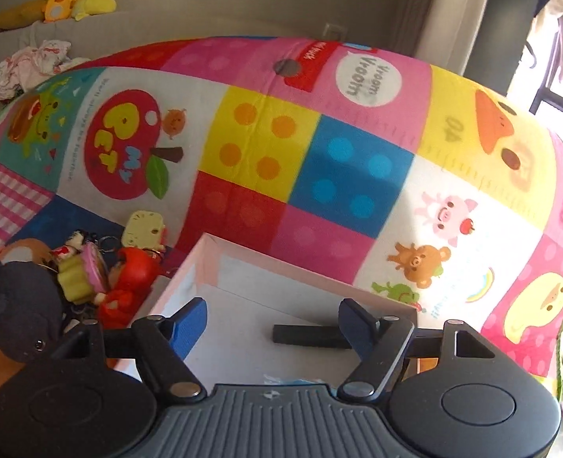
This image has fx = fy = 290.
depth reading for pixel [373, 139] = 26.8 cm
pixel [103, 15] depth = 72.7 cm
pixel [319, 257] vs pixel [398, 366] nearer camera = Pixel [398, 366]
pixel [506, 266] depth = 27.6 cm
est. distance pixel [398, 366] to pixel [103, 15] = 127.0 cm
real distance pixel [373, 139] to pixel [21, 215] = 43.8 cm
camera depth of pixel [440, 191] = 26.7 cm
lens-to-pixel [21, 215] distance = 27.3 cm
